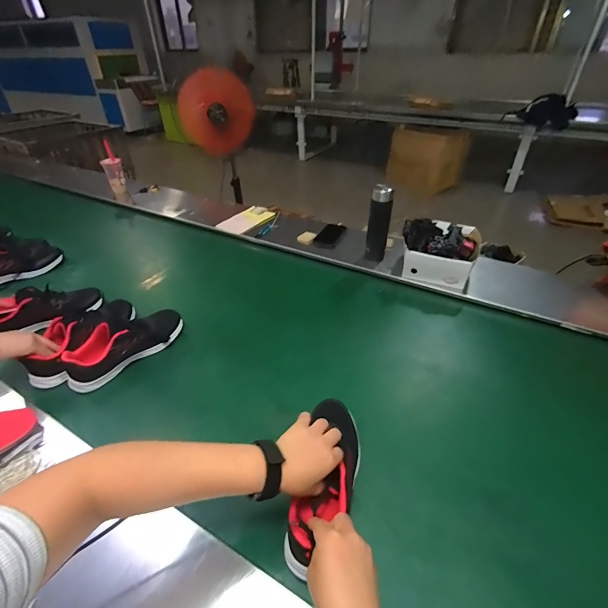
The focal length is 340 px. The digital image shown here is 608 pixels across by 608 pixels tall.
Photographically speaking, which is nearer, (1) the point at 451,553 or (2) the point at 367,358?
(1) the point at 451,553

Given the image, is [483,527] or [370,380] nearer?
[483,527]

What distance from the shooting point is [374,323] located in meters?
0.896

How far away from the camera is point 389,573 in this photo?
1.540ft

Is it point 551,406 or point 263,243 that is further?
point 263,243

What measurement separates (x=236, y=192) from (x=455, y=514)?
95.48 inches

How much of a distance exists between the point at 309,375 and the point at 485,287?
625 mm

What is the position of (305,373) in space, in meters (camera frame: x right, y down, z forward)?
(0.004, 0.152, 0.741)

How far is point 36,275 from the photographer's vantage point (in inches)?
41.46

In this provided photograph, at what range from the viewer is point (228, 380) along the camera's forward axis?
73.9 cm

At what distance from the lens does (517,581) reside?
0.463 metres

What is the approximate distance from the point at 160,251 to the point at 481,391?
1.029 meters

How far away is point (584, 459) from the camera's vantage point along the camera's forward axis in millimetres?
581

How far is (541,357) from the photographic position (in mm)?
756

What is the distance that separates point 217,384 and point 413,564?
46.8 centimetres

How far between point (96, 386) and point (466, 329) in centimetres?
87.3

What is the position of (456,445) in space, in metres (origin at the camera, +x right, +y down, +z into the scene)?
(0.299, 0.279, 0.670)

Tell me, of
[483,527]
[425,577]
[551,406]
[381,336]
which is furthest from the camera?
[381,336]

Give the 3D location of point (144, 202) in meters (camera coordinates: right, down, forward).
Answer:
(-0.746, -0.477, 1.598)

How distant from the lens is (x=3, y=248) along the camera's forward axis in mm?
1015

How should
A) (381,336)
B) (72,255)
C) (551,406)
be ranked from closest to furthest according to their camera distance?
(551,406), (381,336), (72,255)

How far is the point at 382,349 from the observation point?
0.836 meters

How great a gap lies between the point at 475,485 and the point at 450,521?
93mm
